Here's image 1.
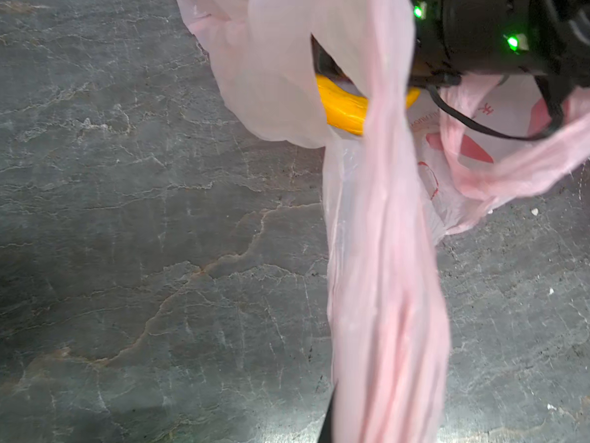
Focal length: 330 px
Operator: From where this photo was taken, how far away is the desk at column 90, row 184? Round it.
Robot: About 12 in from the camera.
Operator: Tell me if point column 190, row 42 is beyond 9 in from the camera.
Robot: Yep.
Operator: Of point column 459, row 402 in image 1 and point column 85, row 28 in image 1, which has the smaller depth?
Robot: point column 459, row 402 in image 1
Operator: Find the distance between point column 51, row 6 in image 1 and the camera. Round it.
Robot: About 13 in.
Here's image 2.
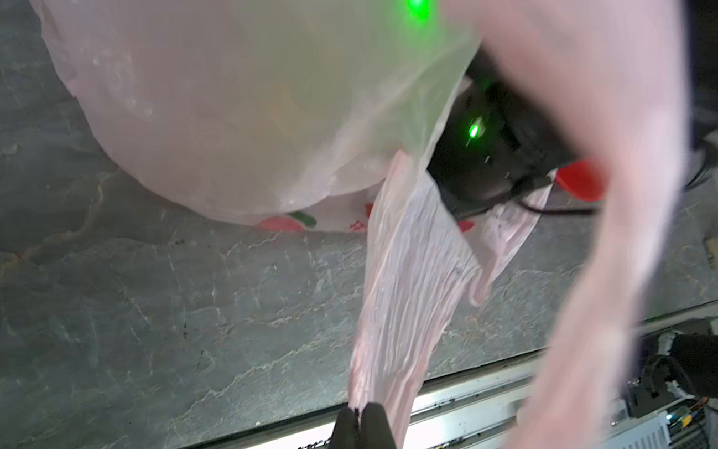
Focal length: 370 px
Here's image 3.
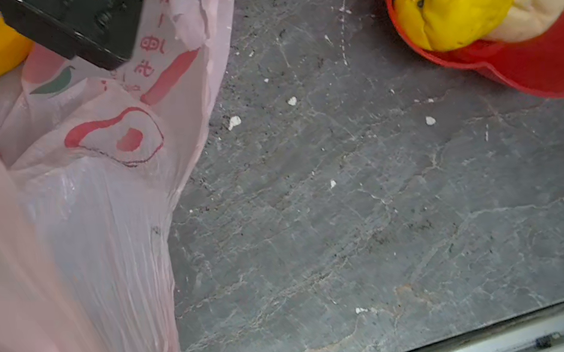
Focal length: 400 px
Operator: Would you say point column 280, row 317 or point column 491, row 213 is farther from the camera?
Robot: Point column 491, row 213 sits farther back.
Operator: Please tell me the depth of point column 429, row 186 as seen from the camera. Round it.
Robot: 14 in.
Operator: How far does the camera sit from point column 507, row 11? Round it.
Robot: The depth is 14 in.
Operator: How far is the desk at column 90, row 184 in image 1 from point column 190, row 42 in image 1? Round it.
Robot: I get 6 in.
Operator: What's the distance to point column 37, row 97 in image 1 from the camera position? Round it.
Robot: Point column 37, row 97 in image 1 sits about 12 in away.
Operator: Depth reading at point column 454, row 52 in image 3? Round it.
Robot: About 14 in from the camera.
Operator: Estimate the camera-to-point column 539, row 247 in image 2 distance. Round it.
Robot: Its depth is about 16 in.
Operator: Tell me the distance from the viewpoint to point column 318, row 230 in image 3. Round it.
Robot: About 13 in.
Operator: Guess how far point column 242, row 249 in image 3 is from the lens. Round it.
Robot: About 12 in from the camera.
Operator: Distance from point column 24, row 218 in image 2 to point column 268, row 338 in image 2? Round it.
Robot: approx 7 in
